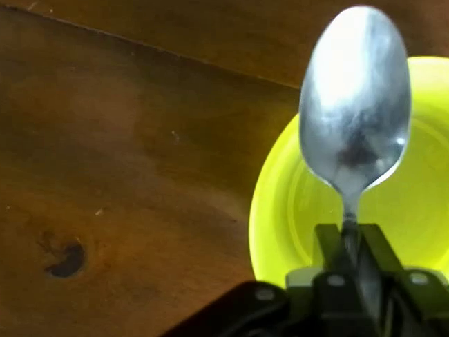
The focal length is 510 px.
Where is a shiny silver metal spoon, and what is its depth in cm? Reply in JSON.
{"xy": [354, 106], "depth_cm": 15.5}
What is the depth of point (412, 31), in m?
0.22
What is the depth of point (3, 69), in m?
0.21
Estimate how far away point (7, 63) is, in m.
0.21
